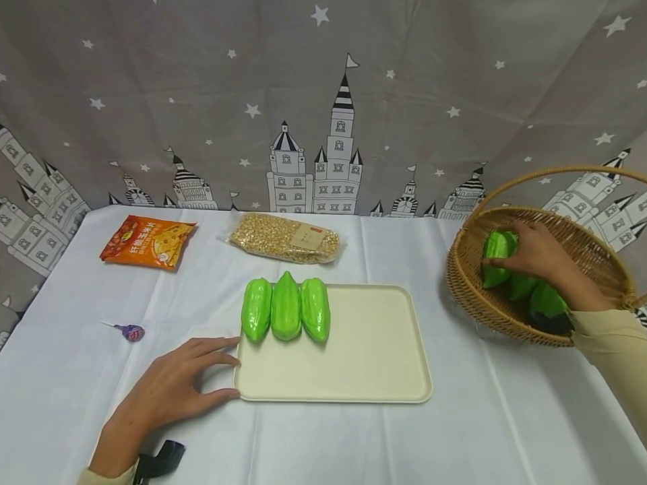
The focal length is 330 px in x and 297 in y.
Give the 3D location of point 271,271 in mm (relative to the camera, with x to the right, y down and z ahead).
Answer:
(-99, 61, 613)

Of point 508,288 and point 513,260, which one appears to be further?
point 508,288

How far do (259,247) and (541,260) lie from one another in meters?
0.459

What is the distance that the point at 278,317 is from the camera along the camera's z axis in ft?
1.678

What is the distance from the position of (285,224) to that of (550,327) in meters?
0.463

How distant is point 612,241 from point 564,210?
0.402 ft

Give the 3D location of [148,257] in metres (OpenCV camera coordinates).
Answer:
(-0.326, 0.031, 0.581)

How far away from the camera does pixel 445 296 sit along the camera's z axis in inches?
24.58

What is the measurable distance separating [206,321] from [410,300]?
36.3cm

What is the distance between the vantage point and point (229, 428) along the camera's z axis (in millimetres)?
442

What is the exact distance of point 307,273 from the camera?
61.9cm

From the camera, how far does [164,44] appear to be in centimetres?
44.0

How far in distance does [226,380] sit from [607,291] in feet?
2.058

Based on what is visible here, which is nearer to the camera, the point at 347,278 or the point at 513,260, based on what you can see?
the point at 513,260

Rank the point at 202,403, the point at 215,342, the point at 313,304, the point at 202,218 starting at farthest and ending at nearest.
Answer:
the point at 202,218, the point at 313,304, the point at 215,342, the point at 202,403

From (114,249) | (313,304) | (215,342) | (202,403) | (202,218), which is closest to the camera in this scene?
(202,403)

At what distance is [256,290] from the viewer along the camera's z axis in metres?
0.534

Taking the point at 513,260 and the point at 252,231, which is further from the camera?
the point at 252,231

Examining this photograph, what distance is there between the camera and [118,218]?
66.7 cm

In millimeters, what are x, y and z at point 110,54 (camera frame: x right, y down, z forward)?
(-303, -299, 442)

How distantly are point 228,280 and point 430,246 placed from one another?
0.420 m

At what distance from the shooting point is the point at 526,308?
60.3 centimetres

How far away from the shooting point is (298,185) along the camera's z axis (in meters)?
0.662
